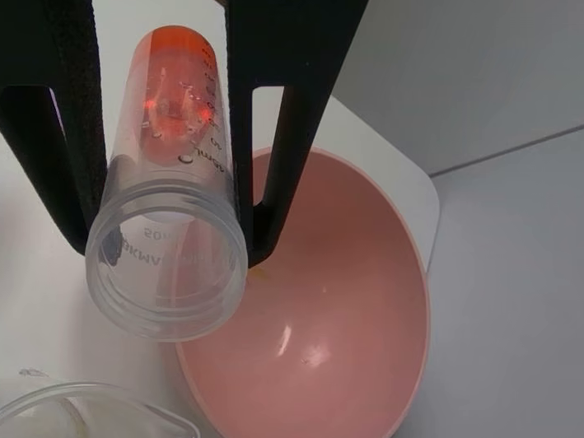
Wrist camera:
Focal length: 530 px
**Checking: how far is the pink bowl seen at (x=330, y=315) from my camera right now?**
0.312 m

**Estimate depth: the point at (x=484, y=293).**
0.357 m

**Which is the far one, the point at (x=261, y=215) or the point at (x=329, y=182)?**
the point at (x=329, y=182)

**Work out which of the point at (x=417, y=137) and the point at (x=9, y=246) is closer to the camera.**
the point at (x=9, y=246)

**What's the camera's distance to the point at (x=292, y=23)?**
0.071 m

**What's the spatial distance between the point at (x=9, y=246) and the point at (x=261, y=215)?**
0.182 m

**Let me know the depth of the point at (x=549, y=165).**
0.371 m

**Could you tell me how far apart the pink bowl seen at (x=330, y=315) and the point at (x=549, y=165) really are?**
0.180 m

